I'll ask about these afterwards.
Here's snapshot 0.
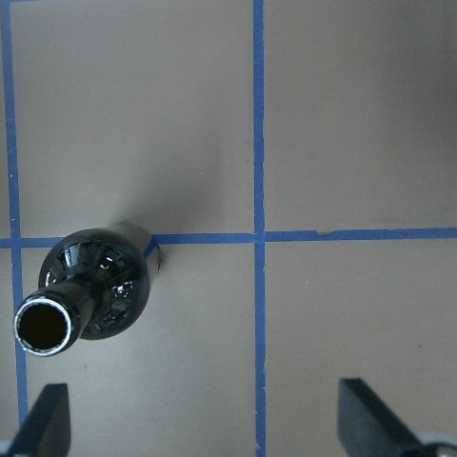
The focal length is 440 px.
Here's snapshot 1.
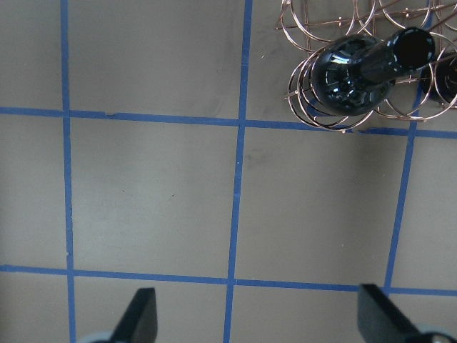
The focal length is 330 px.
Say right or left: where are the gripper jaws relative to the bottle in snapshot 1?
left
